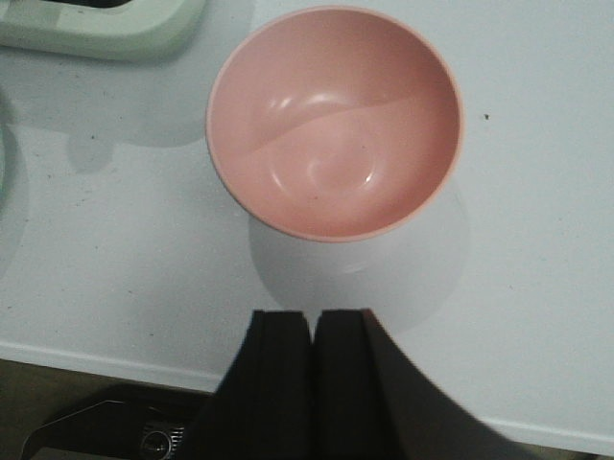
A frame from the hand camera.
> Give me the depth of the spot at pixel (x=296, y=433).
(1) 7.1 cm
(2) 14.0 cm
1
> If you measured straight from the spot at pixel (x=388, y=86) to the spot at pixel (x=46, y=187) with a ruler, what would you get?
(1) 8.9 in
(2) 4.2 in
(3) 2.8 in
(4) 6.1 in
1
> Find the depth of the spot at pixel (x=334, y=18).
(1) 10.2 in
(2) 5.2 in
1
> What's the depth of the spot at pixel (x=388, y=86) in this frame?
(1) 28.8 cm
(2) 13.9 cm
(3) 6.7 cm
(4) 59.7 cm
1
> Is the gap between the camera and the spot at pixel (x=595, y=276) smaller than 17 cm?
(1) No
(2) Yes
1
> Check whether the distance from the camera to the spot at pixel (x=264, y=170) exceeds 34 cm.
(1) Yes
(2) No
2
